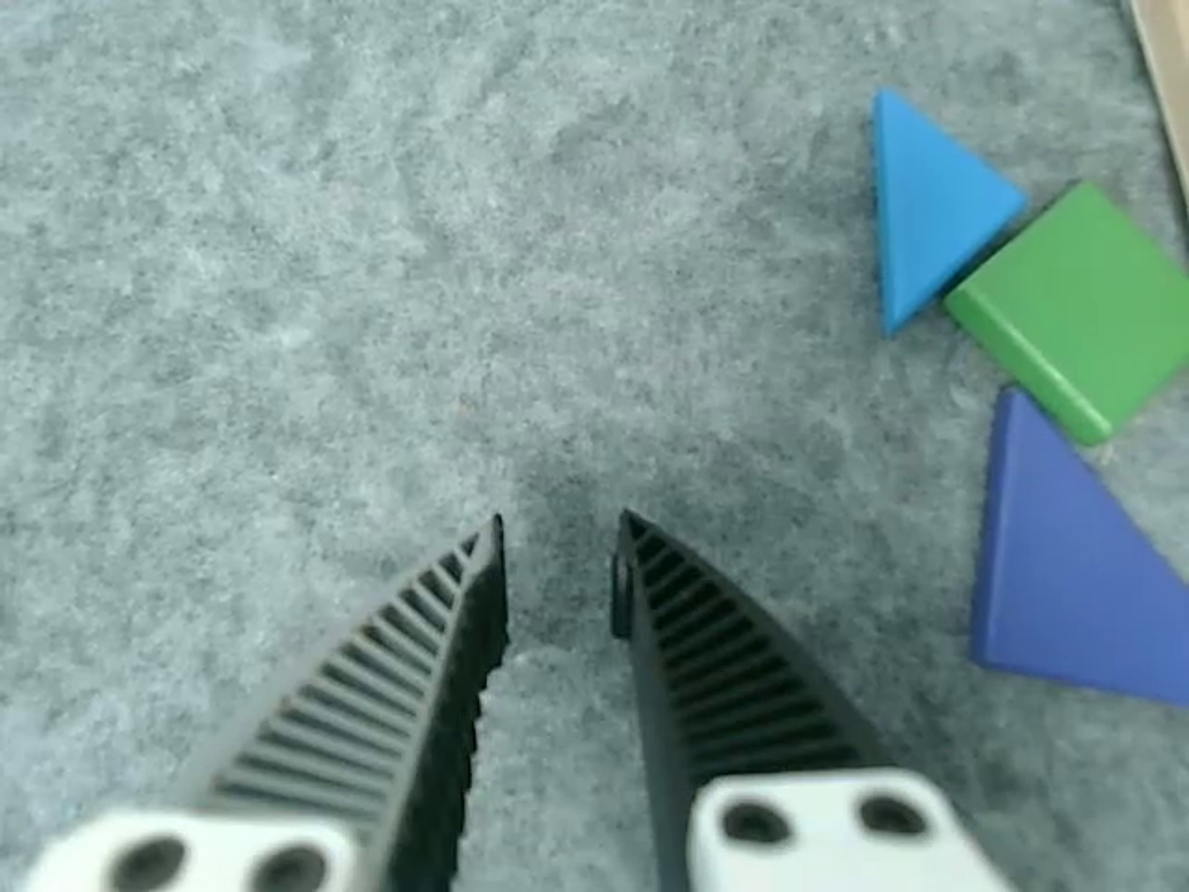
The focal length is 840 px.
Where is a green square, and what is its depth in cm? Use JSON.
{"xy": [1080, 307], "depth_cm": 14.3}
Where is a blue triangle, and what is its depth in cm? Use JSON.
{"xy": [942, 203], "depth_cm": 15.2}
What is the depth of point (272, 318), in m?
0.17
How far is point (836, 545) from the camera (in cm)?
14.8
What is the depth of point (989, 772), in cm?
13.9
